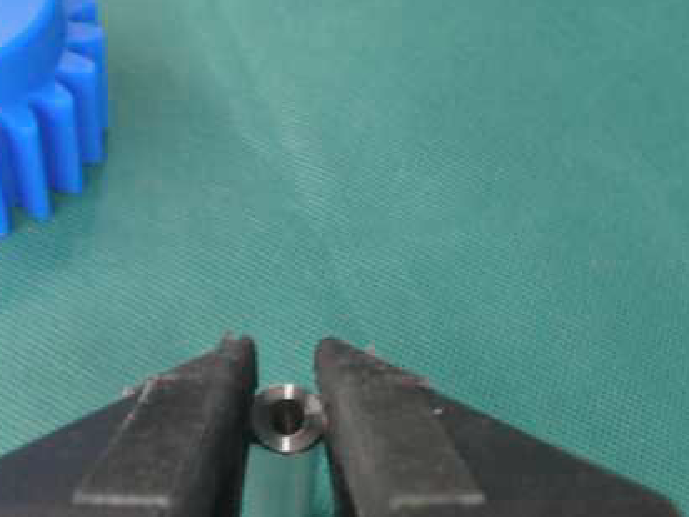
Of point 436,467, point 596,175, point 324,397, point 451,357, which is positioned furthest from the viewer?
point 596,175

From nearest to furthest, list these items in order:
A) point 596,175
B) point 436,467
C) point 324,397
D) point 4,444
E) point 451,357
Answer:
point 436,467
point 324,397
point 4,444
point 451,357
point 596,175

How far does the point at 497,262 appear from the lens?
9.58 inches

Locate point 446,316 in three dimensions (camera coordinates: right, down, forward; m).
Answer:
(0.022, 0.012, 0.233)

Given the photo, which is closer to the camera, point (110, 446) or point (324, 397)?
point (110, 446)

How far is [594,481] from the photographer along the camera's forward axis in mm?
91

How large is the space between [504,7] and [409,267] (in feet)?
0.295

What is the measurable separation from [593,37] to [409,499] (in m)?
0.224

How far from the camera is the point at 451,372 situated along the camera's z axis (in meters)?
0.225

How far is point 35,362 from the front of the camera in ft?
0.697

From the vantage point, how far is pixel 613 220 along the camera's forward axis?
0.255 meters

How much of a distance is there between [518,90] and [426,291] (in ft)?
0.220

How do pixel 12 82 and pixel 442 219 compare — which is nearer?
pixel 12 82

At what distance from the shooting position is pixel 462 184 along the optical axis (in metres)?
0.255

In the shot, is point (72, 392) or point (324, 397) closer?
point (324, 397)

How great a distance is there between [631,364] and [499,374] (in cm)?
2.9

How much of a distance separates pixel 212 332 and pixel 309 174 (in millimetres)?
48

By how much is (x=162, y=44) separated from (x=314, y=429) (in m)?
0.153

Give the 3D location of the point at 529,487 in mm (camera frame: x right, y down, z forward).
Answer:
(15, 19, 90)

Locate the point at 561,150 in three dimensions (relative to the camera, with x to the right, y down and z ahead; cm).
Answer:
(5.2, -2.6, 26.5)

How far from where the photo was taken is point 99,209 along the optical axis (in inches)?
9.31

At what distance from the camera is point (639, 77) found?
0.930ft

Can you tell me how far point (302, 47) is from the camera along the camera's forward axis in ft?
0.898
